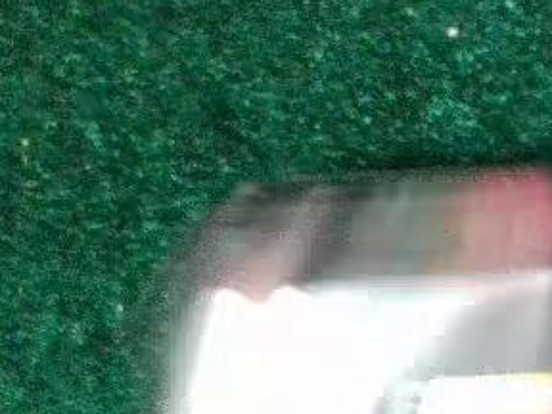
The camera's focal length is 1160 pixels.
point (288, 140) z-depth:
15.2 centimeters.
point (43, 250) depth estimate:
15.7 centimeters.
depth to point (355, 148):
15.1 centimeters.
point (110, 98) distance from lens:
15.4 centimeters.
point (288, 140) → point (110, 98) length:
2.4 centimeters.
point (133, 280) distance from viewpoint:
15.6 centimeters.
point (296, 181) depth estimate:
15.2 centimeters.
